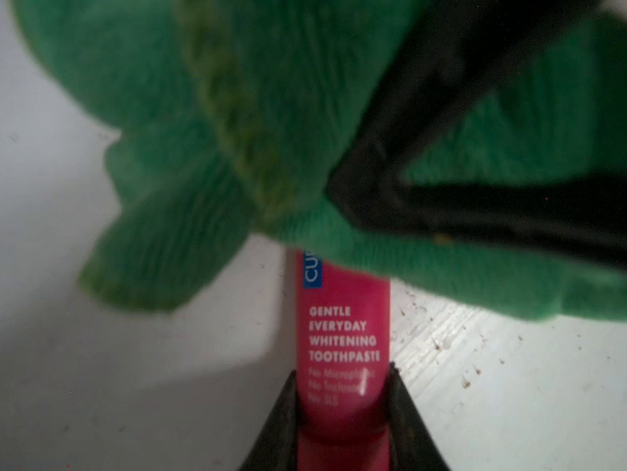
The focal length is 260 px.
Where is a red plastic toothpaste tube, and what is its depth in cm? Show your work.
Location: (341, 300)
Opposite edges: (297, 361), (388, 361)
Size in the image = 388 - 297 = 91 px
Real size ≈ 3.0 cm
Distance from the camera = focal length * real size / size in the image = 260 * 3.0 / 91 = 8.6 cm
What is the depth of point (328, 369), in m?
0.080
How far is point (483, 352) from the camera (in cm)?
10.3
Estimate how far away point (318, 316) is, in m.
0.084
